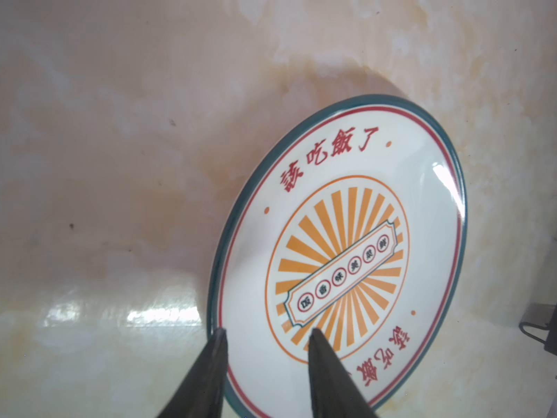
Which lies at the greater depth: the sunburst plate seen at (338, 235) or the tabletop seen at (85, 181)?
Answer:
The sunburst plate.
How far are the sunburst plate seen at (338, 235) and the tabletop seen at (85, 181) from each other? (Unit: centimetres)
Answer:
13.5 cm.
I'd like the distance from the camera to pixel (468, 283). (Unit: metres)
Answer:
0.258 m.
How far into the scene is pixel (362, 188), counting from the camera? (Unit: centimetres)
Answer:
15.3 cm.
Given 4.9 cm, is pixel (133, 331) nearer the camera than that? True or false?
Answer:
False.
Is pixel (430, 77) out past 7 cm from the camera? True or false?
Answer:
True.
